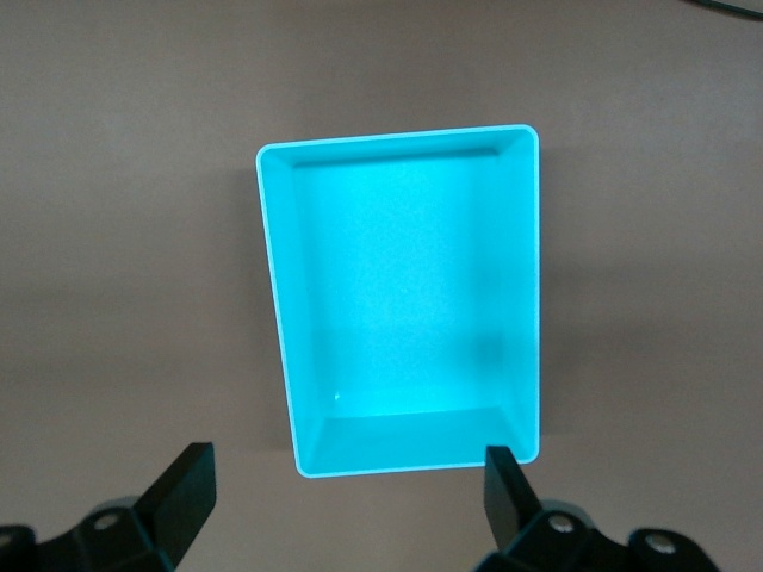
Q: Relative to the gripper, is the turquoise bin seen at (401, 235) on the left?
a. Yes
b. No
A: b
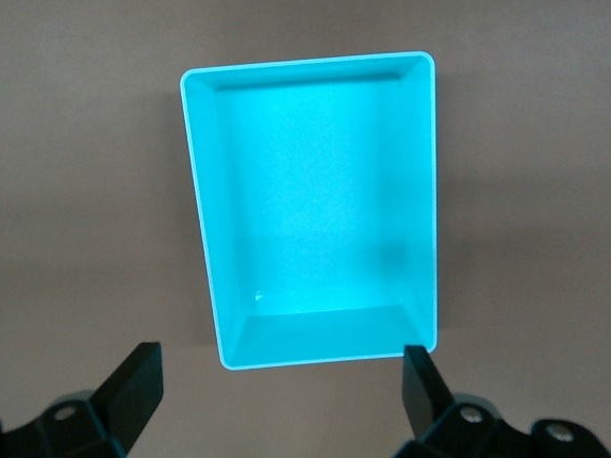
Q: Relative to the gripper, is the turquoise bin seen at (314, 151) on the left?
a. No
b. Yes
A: a
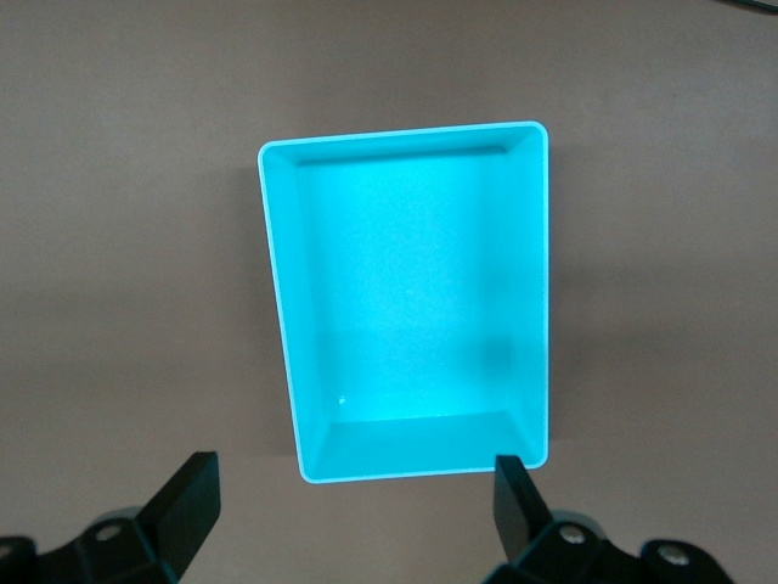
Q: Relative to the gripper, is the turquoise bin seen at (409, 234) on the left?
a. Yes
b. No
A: b
